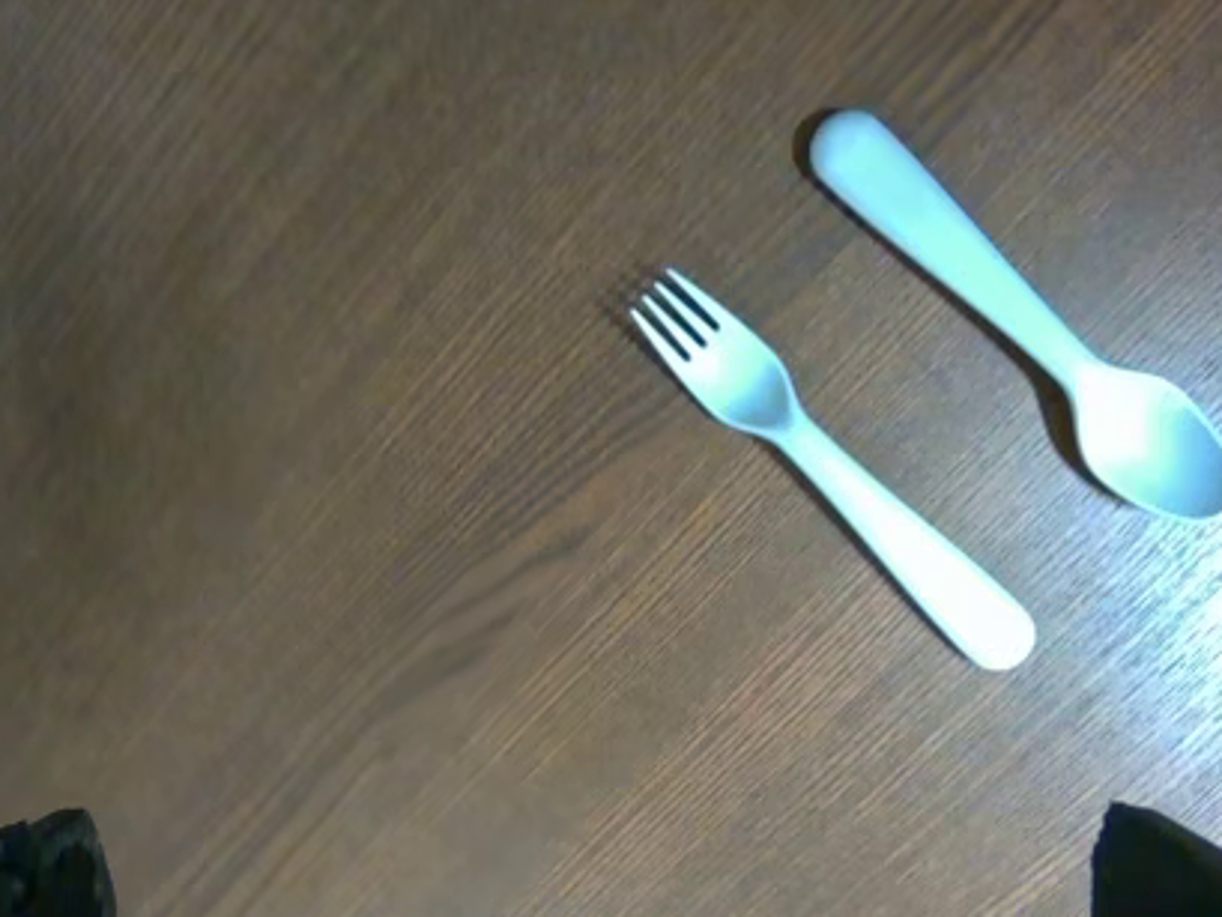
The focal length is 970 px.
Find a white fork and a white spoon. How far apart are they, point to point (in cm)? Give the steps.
White fork: at (715, 353), depth ≈ 29.1 cm
White spoon: at (1154, 452), depth ≈ 28.3 cm
Gap in the image plane ≈ 13.2 cm
Depth gap = 29.1 - 28.3 = 0.8 cm
Distance = √(gap in the image plane² + depth gap²) = √(13.2² + 0.8²) = 13.2 cm
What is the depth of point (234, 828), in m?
0.334
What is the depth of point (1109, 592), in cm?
29.8
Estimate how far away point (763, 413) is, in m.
0.291
